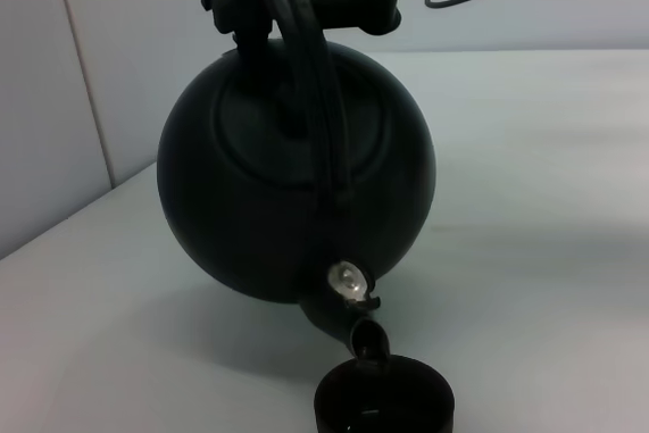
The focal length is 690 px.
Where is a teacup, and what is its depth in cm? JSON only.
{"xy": [383, 416], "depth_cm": 28.1}
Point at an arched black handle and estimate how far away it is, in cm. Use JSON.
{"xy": [297, 36], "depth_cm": 23.2}
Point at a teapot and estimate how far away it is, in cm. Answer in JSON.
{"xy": [292, 184], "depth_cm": 26.5}
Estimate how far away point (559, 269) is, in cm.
36.6
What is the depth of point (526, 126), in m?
0.556
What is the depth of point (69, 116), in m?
0.514
